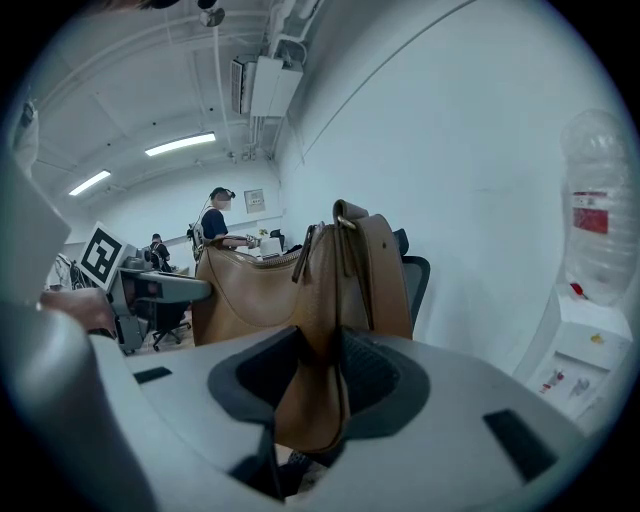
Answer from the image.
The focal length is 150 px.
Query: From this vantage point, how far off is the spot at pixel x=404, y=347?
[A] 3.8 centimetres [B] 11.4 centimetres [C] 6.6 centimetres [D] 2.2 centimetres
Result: C
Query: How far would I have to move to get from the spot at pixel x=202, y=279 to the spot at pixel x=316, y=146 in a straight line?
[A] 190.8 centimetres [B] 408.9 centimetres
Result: A
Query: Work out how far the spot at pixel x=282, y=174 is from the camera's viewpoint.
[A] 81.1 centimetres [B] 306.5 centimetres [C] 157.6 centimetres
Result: B
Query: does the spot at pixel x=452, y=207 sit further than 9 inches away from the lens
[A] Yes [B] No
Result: A
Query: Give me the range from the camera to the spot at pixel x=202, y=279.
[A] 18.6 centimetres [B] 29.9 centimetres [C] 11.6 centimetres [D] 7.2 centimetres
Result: A
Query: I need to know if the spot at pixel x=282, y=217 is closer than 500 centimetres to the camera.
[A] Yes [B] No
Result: A
